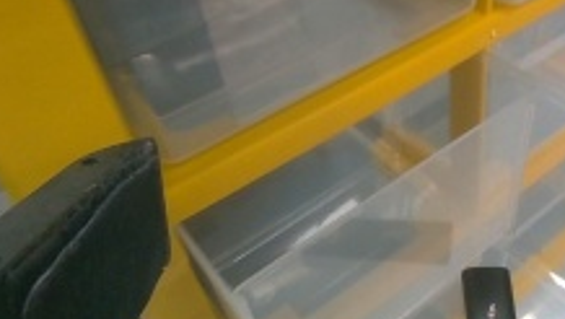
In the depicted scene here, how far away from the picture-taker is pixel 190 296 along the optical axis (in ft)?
0.55

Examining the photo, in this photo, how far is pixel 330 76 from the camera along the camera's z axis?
0.524 feet

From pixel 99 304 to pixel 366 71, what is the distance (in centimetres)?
10.9

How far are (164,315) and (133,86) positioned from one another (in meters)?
0.07

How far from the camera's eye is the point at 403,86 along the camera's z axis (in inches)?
6.71

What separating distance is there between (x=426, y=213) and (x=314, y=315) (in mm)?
48

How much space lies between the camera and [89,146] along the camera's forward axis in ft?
0.39

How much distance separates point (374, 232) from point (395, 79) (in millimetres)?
47

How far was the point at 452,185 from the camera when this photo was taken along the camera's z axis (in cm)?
18.1

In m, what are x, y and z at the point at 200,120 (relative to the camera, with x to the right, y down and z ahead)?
(-0.020, -0.010, 0.144)

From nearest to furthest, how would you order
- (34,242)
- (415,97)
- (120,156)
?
(34,242), (120,156), (415,97)

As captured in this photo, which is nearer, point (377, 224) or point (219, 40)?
point (219, 40)

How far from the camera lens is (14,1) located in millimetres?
99

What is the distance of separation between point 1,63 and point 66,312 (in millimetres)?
52

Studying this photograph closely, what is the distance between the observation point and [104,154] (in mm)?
92

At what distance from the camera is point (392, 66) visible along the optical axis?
16.6 cm

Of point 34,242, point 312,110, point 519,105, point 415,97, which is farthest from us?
point 415,97

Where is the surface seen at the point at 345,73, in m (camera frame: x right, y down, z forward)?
(0.019, -0.025, 0.163)

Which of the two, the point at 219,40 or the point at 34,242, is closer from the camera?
the point at 34,242

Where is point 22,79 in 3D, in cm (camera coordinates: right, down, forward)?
(-4.5, -1.4, 10.6)

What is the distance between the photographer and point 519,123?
7.19 inches

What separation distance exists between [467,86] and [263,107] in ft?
0.30

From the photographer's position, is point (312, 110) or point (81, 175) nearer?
point (81, 175)
